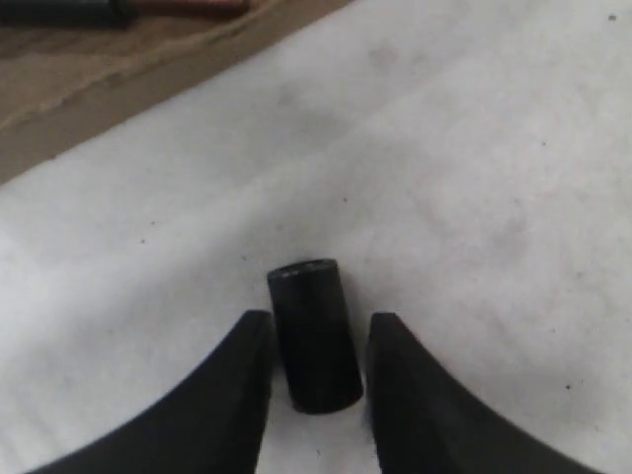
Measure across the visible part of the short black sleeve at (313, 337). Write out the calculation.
True size ≈ 1.7 cm
Edge pixels: (277, 344), (350, 330)
Size in the image = √((350 - 277)² + (344 - 330)²) = 74 px
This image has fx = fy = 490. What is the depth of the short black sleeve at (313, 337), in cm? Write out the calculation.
Distance from the camera = focal length · true size / size in the image = 490 · 1.7 / 74 = 11.3 cm
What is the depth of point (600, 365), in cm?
13.1
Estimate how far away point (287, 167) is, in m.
0.122
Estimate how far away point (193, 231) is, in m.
0.120
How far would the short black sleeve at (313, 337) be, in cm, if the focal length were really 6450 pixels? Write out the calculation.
Distance from the camera = focal length · true size / size in the image = 6450 · 1.7 / 74 = 148.2 cm
